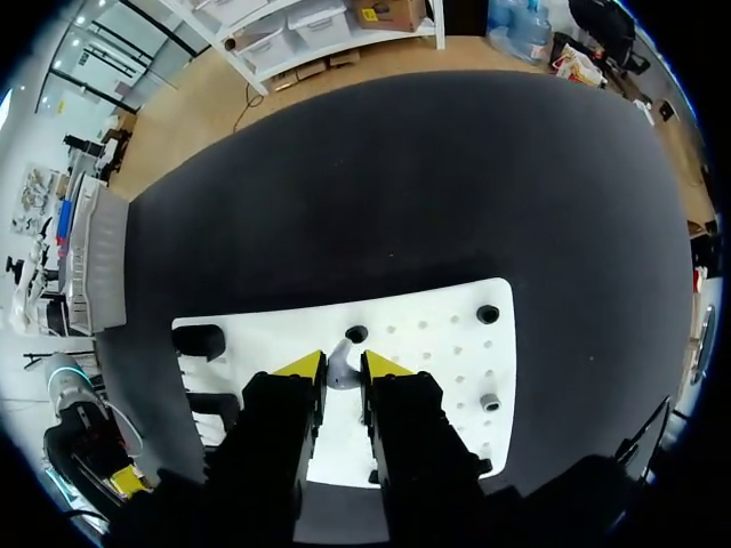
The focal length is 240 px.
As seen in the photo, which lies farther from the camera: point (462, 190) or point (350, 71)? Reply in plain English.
Of point (462, 190) and point (350, 71), the more remote from the camera is point (350, 71).
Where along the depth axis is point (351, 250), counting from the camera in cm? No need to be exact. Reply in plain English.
The depth of point (351, 250) is 16 cm.
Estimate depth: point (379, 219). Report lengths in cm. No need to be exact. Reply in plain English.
The camera is separated from point (379, 219) by 16 cm.
